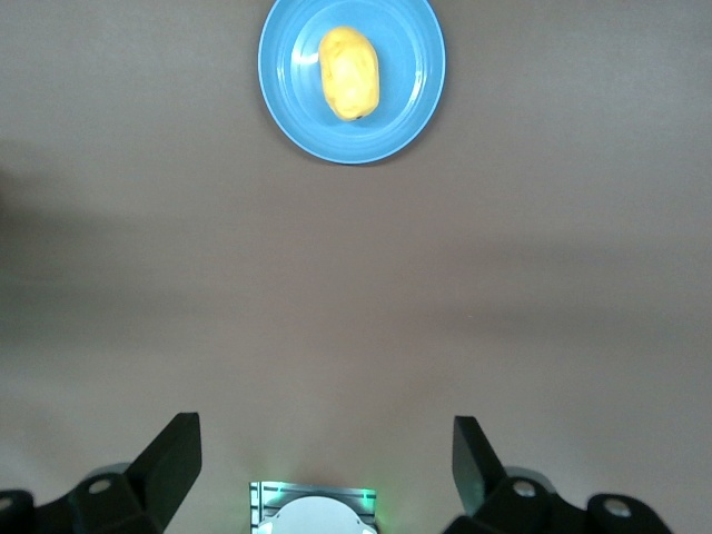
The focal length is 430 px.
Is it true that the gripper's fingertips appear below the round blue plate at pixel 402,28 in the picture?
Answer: Yes.
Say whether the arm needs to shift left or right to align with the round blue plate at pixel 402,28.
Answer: Easy: right.
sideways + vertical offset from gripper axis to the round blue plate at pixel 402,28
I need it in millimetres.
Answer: You'd move 60 millimetres to the right and 280 millimetres up.
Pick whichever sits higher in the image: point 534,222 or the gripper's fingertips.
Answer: In the image, point 534,222 appears higher than the gripper's fingertips.
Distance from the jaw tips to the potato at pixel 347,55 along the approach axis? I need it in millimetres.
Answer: 292 millimetres or so.
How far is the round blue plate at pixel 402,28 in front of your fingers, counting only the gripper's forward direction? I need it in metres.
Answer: Still 0.326 metres.
